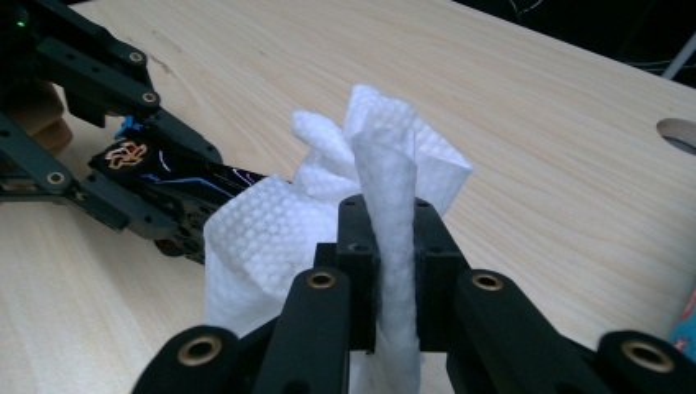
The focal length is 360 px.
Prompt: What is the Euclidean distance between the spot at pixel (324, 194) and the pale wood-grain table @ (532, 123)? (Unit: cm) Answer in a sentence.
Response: A straight line from the spot at pixel (324, 194) to the pale wood-grain table @ (532, 123) would be 23.0 centimetres long.

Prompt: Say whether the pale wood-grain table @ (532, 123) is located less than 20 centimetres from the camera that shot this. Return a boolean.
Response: false

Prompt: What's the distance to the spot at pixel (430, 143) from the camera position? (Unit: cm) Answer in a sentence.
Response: From where the picture was taken, the spot at pixel (430, 143) is about 11.3 centimetres away.

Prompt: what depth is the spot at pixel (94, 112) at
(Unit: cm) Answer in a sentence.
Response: The camera sees the spot at pixel (94, 112) at a depth of 18.9 centimetres.

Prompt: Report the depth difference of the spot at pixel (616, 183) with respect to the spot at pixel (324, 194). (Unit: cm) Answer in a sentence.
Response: The spot at pixel (616, 183) is more remote from the camera than the spot at pixel (324, 194) by 12.0 centimetres.

